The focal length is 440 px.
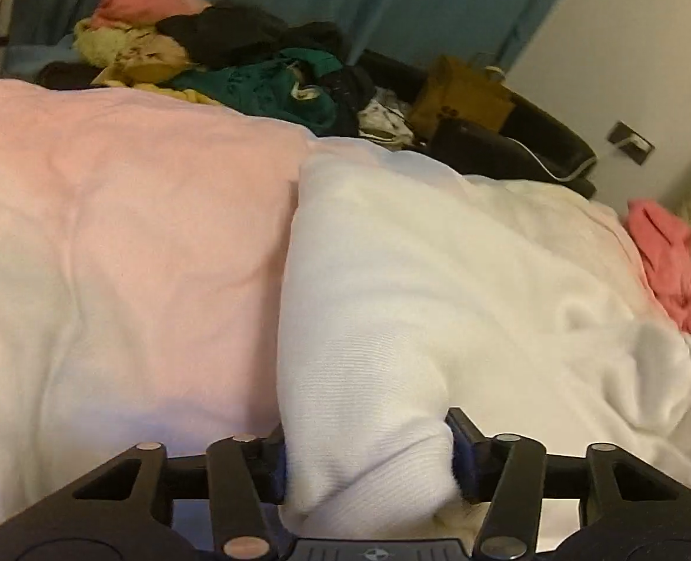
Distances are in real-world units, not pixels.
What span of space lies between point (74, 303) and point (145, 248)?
49 mm

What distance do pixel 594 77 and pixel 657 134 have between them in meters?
0.295

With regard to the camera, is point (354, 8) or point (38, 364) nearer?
point (38, 364)

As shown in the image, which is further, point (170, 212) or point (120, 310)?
point (170, 212)

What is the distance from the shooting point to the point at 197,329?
19.1 cm

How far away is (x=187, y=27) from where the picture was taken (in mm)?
859

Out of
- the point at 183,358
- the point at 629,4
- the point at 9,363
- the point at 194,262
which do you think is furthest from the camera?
the point at 629,4

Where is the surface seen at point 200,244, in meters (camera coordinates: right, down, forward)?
(-0.077, -0.020, 0.225)

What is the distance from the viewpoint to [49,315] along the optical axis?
0.158 meters

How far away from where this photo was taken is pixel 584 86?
1.206m

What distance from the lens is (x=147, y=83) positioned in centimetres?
79.3

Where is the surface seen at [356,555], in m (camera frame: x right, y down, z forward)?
(0.001, 0.041, 0.058)

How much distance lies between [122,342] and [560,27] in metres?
1.659

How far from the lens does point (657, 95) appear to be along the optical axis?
39.51 inches

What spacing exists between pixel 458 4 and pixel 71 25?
119.6 cm

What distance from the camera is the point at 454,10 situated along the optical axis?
49.43 inches

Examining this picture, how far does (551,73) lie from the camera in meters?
1.298

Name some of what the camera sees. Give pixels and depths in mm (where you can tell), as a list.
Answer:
- white knit garment (431,282)
- pale bed cover (78,234)
- black bag (520,140)
- pink garment (667,253): 606 mm
